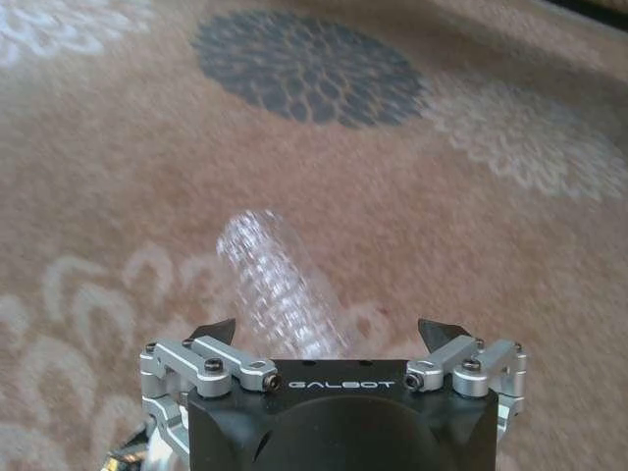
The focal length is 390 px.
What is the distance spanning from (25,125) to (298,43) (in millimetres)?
381

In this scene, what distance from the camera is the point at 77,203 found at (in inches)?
12.43

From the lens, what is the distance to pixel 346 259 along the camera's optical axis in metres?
0.326

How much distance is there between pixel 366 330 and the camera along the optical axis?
0.291m

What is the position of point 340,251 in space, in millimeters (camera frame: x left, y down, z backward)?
(-27, 12, -330)

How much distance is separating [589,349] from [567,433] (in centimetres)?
7.6

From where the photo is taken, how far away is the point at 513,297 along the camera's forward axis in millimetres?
326

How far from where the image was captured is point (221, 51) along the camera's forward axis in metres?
0.506

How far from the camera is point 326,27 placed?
2.088 ft

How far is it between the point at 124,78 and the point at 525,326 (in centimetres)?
46.8

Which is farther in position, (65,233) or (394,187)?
(394,187)

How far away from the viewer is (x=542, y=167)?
0.472 m

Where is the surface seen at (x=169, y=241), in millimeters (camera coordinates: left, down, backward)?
(113, 3, -310)

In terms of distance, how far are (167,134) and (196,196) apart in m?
0.086

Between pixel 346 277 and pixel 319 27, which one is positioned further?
pixel 319 27

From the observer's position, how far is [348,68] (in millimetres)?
552

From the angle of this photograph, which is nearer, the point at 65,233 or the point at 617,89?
the point at 65,233

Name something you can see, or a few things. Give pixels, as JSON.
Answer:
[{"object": "clear bottle", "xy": [280, 287]}]
